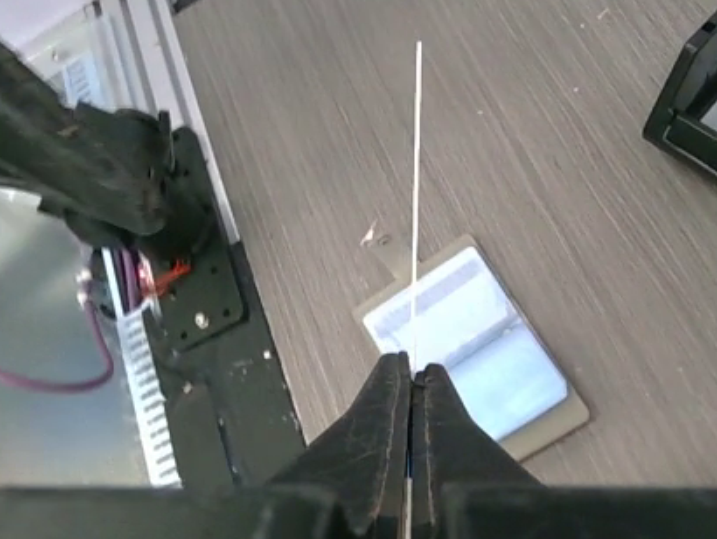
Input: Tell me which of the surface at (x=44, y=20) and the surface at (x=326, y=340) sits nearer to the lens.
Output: the surface at (x=326, y=340)
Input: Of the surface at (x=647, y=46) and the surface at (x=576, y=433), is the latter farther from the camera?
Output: nope
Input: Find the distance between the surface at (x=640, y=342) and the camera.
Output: about 42.1 cm
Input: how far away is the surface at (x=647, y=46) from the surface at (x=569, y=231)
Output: about 15.3 cm
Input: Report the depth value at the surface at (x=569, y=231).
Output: about 46.3 cm
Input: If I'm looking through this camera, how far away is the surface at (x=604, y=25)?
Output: about 50.3 cm
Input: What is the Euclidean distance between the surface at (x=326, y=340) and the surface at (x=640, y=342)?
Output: about 22.2 cm
